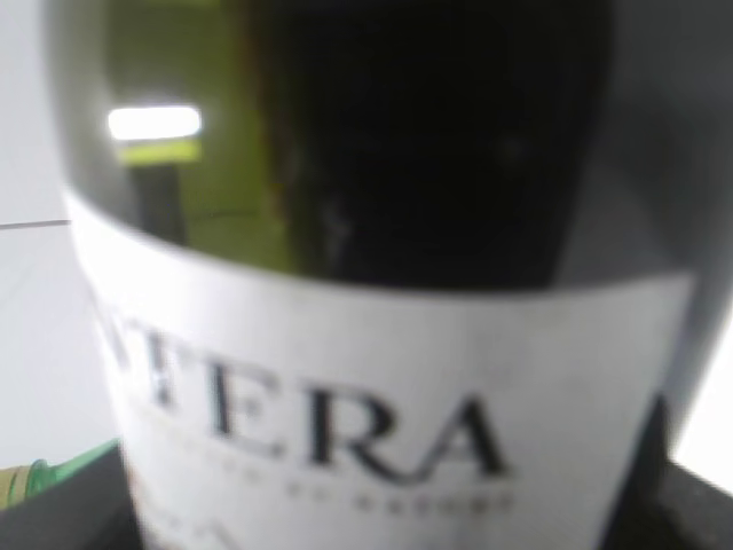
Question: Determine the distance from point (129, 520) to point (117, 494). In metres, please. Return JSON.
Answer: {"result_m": 0.006}

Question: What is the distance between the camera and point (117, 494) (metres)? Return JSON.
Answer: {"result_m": 0.073}

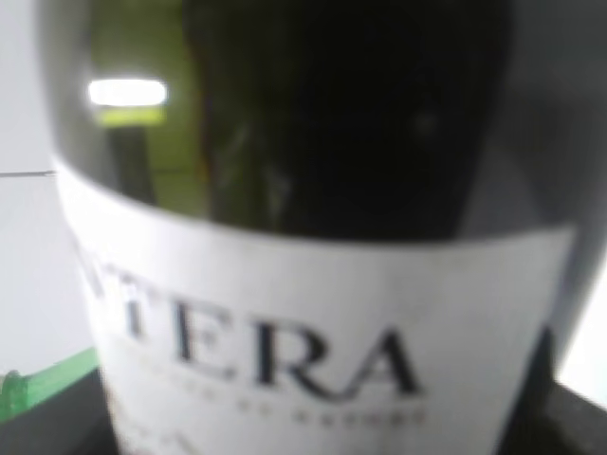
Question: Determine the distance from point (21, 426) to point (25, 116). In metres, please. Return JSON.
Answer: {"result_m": 0.374}

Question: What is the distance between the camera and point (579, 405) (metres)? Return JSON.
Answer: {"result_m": 0.073}

